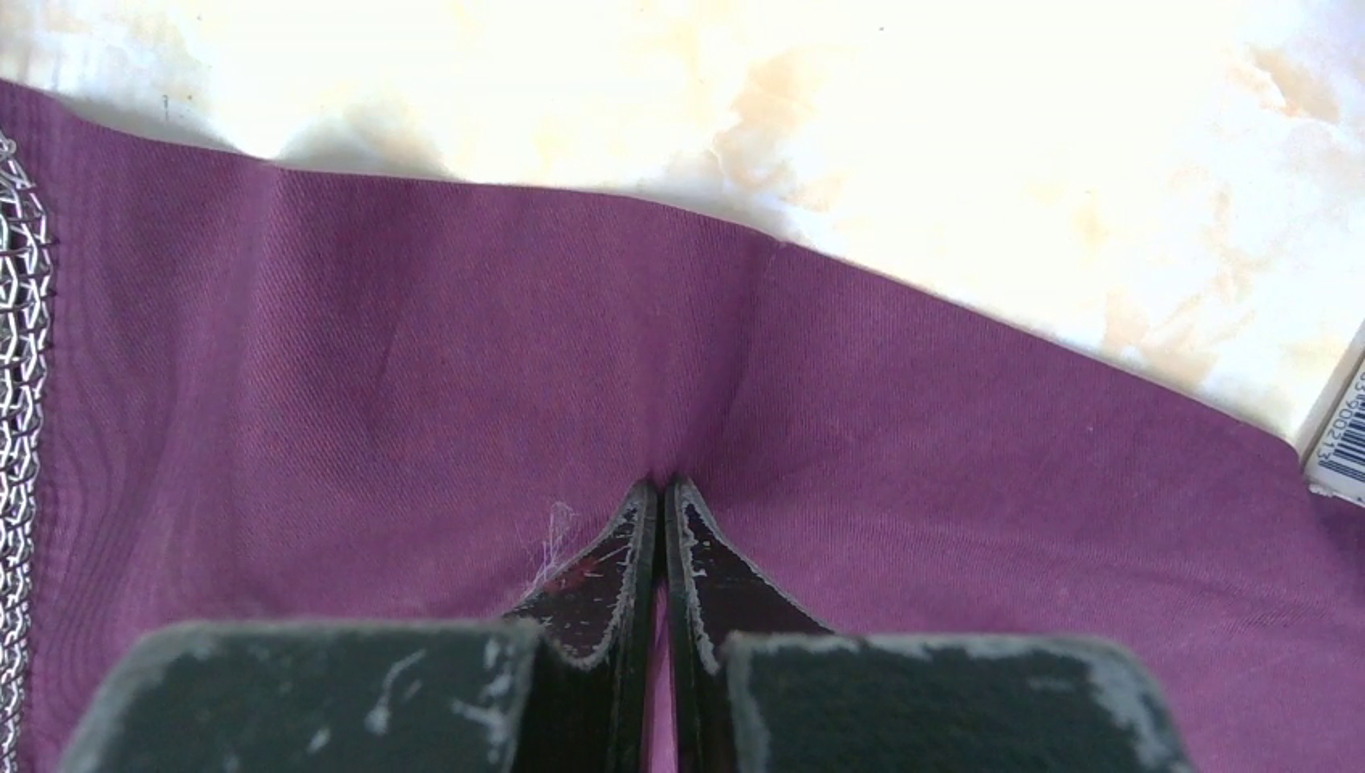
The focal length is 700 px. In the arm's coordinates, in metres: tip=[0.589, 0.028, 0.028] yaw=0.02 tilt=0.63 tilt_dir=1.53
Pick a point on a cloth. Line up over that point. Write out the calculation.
Cloth: pixel (385, 369)
Going straight down, the gripper lands at: (658, 492)
Error right in the image ≈ -0.053 m
Error up in the image ≈ 0.028 m
Image right, in the arm's axes = (cos(yaw), sin(yaw)) = (cos(0.02), sin(0.02)) = (1.000, 0.020)
Image up, in the arm's axes = (-sin(yaw), cos(yaw)) = (-0.020, 1.000)
Move = error right * image right + error up * image up = -0.053 * (1.000, 0.020) + 0.028 * (-0.020, 1.000) = (-0.054, 0.027) m
Target = tip + move = (0.589, 0.028) + (-0.054, 0.027) = (0.535, 0.055) m
Distance to move = sqrt((-0.054)^2 + 0.027^2) = 0.060 m
Lined up before moving (within 0.02 m)? 0.060 >= 0.02, so no
